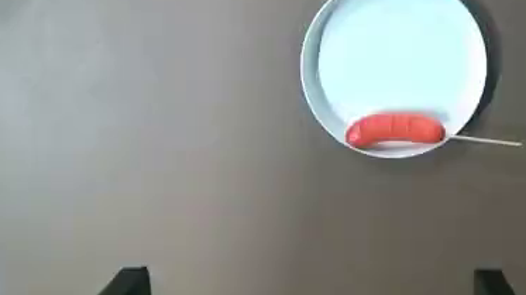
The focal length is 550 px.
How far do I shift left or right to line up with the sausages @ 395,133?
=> 5.6 cm to the right
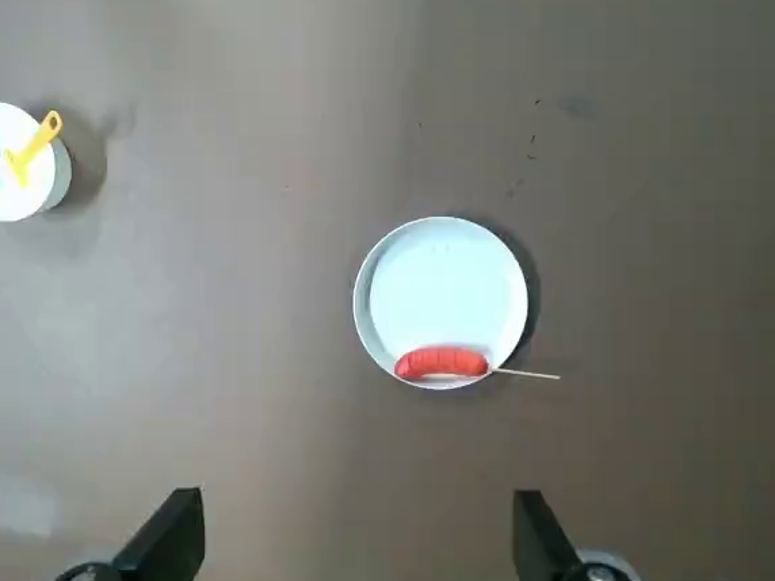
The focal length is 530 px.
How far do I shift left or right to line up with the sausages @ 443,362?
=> 6.3 cm to the right
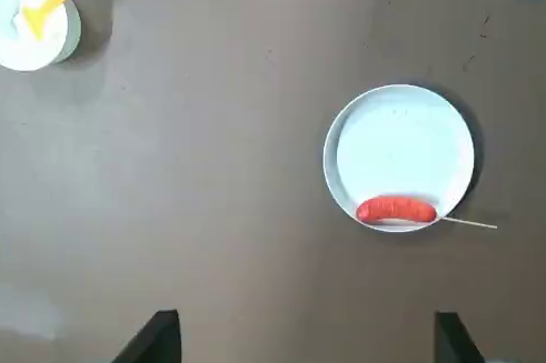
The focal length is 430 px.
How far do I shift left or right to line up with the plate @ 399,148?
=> 8.9 cm to the right
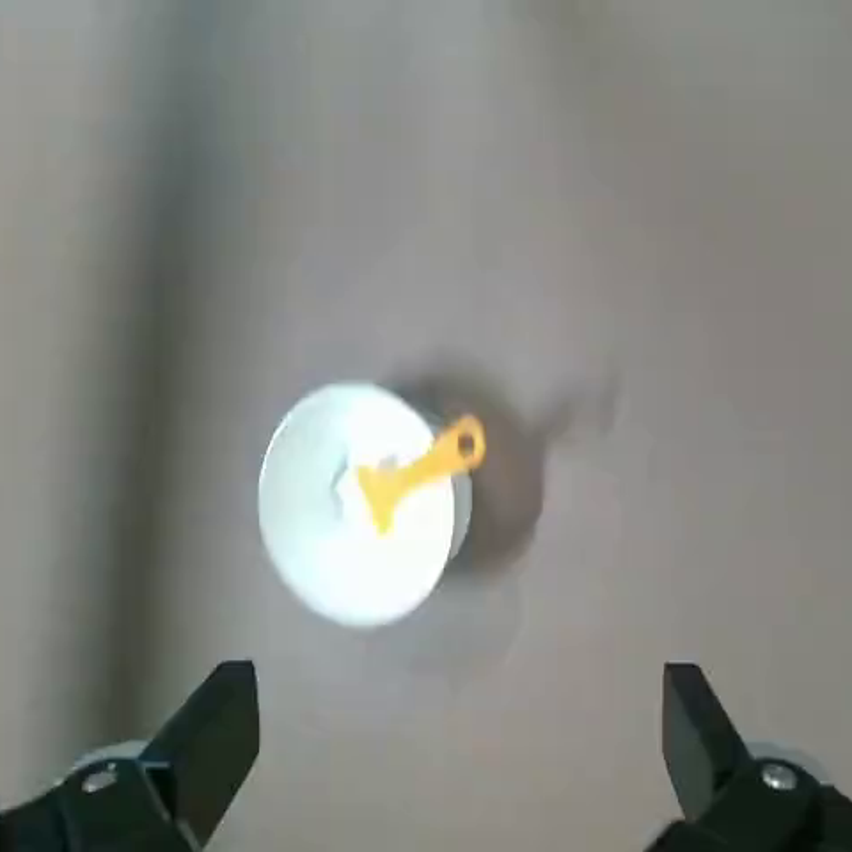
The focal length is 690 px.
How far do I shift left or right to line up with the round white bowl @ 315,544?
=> 9.7 cm to the left
